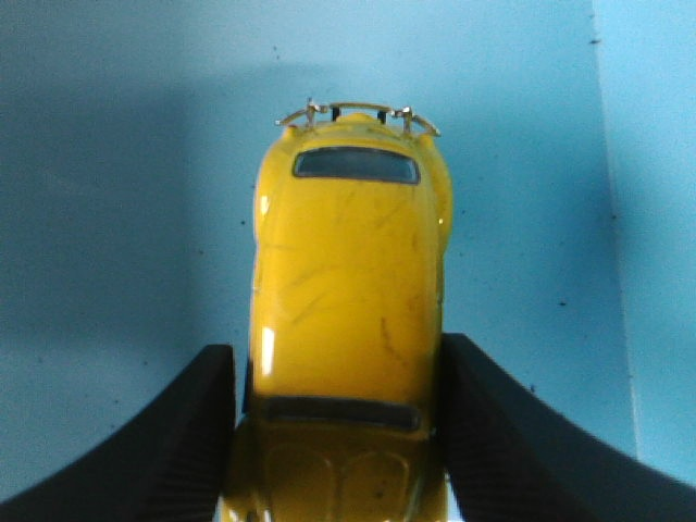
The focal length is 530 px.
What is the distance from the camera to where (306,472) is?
0.301 feet

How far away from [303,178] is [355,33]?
91mm

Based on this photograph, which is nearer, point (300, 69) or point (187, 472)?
point (187, 472)

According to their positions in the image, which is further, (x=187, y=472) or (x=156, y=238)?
(x=156, y=238)

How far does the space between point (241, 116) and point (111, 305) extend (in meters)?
0.07

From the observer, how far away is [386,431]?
92 mm

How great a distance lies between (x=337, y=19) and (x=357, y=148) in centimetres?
8.7

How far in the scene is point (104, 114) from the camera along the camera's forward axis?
0.17m

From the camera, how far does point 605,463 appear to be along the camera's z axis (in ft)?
0.22

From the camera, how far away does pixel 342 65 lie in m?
0.17

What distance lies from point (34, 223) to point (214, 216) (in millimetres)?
55

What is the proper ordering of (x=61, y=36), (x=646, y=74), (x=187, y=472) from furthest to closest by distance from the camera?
1. (x=61, y=36)
2. (x=646, y=74)
3. (x=187, y=472)

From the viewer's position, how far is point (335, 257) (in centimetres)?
9.5

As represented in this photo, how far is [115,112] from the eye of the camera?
0.17 meters

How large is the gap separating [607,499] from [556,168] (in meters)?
0.13

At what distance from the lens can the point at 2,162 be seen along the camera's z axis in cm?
16.6

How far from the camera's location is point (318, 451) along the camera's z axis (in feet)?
0.30

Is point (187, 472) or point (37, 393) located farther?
point (37, 393)

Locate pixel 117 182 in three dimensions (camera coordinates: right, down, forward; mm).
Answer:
(-72, -17, 166)

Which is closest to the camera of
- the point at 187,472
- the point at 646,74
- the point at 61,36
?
the point at 187,472

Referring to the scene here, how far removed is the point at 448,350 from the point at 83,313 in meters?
0.12

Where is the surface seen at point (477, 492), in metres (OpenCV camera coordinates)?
(0.021, 0.041, 0.086)

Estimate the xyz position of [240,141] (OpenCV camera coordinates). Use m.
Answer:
(-0.034, -0.030, 0.168)
